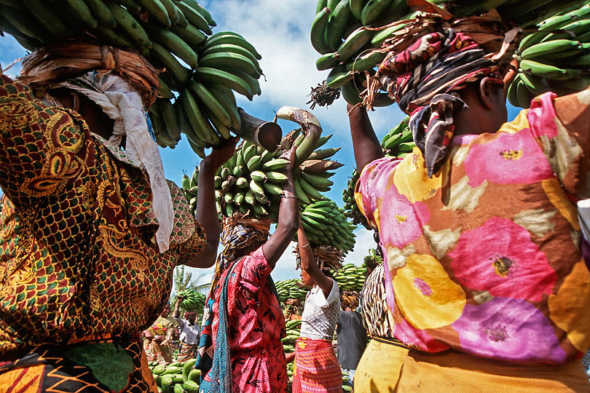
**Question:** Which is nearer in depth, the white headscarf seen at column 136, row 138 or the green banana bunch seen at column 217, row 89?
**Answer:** the white headscarf

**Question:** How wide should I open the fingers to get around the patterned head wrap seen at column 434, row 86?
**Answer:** 25.0 centimetres

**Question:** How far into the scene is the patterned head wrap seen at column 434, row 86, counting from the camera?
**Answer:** 93.8 centimetres

